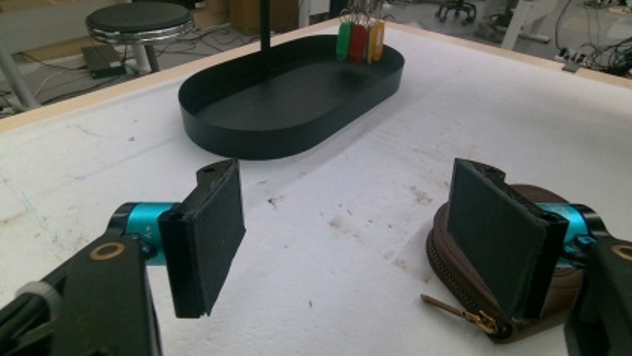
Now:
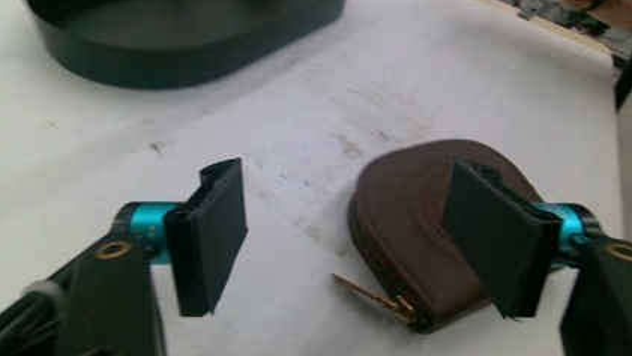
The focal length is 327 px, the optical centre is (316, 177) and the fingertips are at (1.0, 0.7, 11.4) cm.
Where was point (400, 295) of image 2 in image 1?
[481, 309]
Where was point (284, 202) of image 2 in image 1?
[374, 240]
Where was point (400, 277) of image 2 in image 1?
[479, 293]
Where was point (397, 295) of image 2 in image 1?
[478, 309]
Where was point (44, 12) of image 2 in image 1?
[188, 106]
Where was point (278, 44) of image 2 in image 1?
[351, 117]
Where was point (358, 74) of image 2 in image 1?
[419, 136]
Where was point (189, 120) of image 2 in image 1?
[292, 181]
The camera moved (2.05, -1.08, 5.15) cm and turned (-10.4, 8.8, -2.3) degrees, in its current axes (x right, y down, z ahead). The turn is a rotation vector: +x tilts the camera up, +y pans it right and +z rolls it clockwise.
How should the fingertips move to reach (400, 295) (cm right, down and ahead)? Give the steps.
In image 1: (481, 309)
Lens distortion: small
Corrected for the turn = (481, 309) rotated by (10.4, -8.8, 2.3) degrees = (412, 243)
Disparity in y = 243 - 295 = -52 px
Pixels from centre = 243 - 177 = 66 px
Depth = (focal length * move down - pixels from centre * move ahead) / disparity = (327 * (-1.08) - 66 * 5.15) / (-52) = (-353.16 - 339.9) / (-52) = -693.06 / (-52) = 13.3 cm
Right of the camera = (x - centre x) * depth / focal length = (400 - 316) * 13.3 / 327 = 3.4 cm
Down from the camera = (y - centre y) * depth / focal length = (295 - 177) * 13.3 / 327 = 4.8 cm
From the fingertips = (right, down, depth) - fingertips = (3.4, 4.8, 13.3) - (1.0, 0.7, 11.4) = (2.4, 4.1, 1.9) cm
If I closed now, would that point be between the fingertips? no
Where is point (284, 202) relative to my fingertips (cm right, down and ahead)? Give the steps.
In image 1: (374, 240)
Lens distortion: small
Corrected for the turn = (374, 240) rotated by (10.4, -8.8, 2.3) degrees = (321, 181)
Disparity in x = 321 - 284 = 37 px
Pixels from centre = 321 - 316 = 5 px
Depth = (focal length * move right - pixels from centre * move ahead) / disparity = (327 * 2.05 - 5 * 5.15) / 37 = (670.35 - 25.75) / 37 = 644.6 / 37 = 17.4 cm
Right of the camera = (x - centre x) * depth / focal length = (284 - 316) * 17.4 / 327 = -1.7 cm
Down from the camera = (y - centre y) * depth / focal length = (202 - 177) * 17.4 / 327 = 1.3 cm
From the fingertips = (right, down, depth) - fingertips = (-1.7, 1.3, 17.4) - (1.0, 0.7, 11.4) = (-2.7, 0.6, 6.0) cm
If I closed now, would that point be between the fingertips? no
